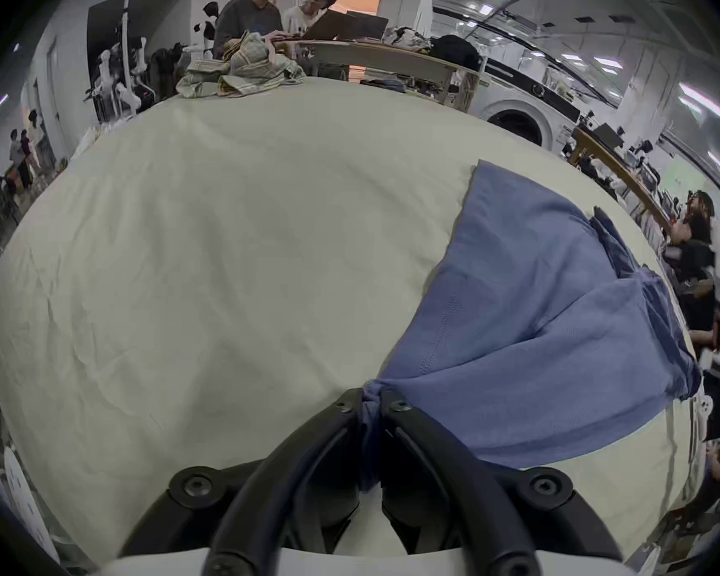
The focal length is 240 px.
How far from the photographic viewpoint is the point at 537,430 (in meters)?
0.104

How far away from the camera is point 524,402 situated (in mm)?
113

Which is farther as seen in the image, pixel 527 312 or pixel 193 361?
pixel 527 312

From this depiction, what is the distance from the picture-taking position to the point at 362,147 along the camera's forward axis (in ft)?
0.825

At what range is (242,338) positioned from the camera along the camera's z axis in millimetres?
117

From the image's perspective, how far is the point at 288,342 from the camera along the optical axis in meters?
0.120

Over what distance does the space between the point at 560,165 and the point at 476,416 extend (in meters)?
0.897

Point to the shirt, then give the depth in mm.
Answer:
(528, 310), 144 mm

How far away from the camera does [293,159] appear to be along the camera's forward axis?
8.49 inches

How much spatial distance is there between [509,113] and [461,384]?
1349 millimetres

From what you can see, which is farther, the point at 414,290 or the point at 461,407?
the point at 414,290

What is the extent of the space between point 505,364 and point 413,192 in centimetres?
16.6

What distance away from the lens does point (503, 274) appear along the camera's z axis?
0.519 ft

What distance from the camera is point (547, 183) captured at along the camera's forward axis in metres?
0.342

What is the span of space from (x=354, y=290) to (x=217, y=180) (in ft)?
0.567

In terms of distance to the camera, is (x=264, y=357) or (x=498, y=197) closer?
(x=264, y=357)

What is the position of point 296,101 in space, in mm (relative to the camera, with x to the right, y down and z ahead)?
(-128, -366, 361)

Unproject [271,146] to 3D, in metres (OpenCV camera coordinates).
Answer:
(-0.103, -0.163, 0.230)
